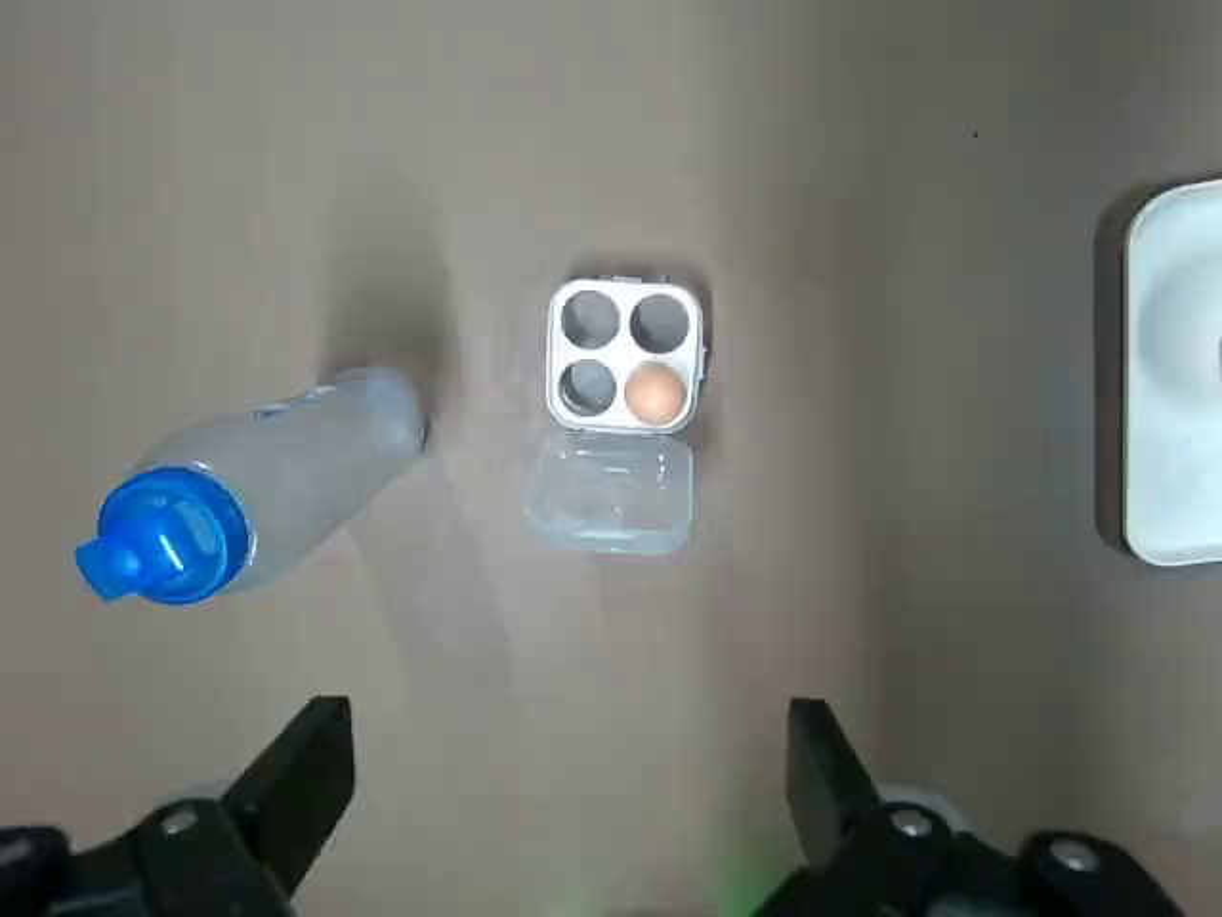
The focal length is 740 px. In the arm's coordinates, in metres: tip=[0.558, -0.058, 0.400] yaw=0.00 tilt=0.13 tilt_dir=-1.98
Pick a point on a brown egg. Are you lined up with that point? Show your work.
Brown egg: pixel (655, 392)
Where the gripper would land: (638, 415)
Gap right in the picture ≈ 0.012 m
Gap up in the picture ≈ 0.016 m
Picture right, in the arm's axes = (cos(yaw), sin(yaw)) = (cos(0.00), sin(0.00)) = (1.000, 0.000)
Picture up, in the arm's axes = (-sin(yaw), cos(yaw)) = (0.000, 1.000)
Move = gap right × picture right + gap up × picture up = 0.012 × (1.000, 0.000) + 0.016 × (0.000, 1.000) = (0.012, 0.016) m
New position = tip + move = (0.558, -0.058) + (0.012, 0.016) = (0.570, -0.042) m
Length of the move = √(0.012² + 0.016²) = 0.02000 m
Lined up (within 0.02 m)? 0.02000 ≥ 0.02, so no
